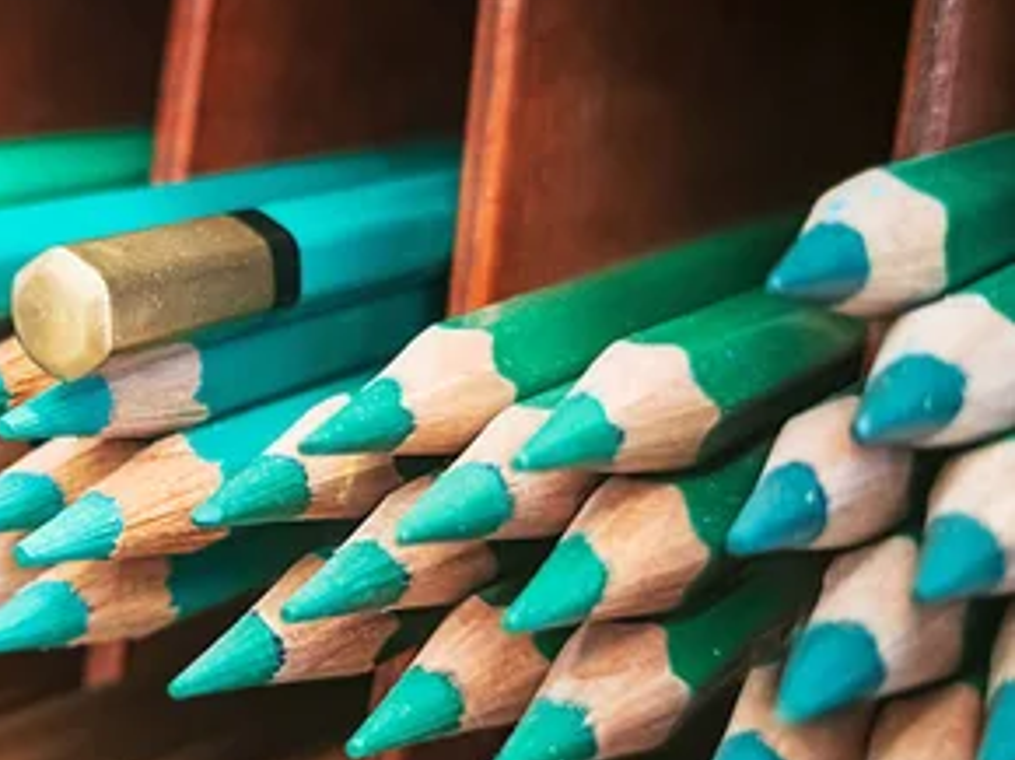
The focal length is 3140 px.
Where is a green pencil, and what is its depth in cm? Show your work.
Location: (537, 344)
Opposite edges: (309, 450), (789, 225)
Apparent size = sqrt((789 - 309)^2 + (450 - 225)^2) = 530 px
True size: about 3.4 cm
Depth = focal length * true size / apparent size = 3140 * 3.4 / 530 = 20.1 cm
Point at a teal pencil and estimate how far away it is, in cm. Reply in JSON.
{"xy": [8, 239], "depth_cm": 21.9}
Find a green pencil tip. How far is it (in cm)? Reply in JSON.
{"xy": [29, 621], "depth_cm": 20.6}
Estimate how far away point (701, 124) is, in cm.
23.8
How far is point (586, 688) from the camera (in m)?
0.187
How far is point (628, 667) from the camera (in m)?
0.188
